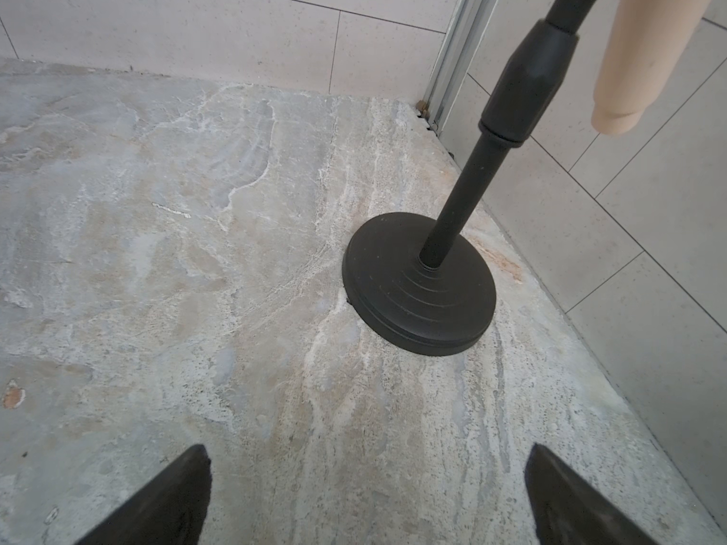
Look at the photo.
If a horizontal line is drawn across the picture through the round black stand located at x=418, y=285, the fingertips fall below it.
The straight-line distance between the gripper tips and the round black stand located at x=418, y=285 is 15 centimeters.
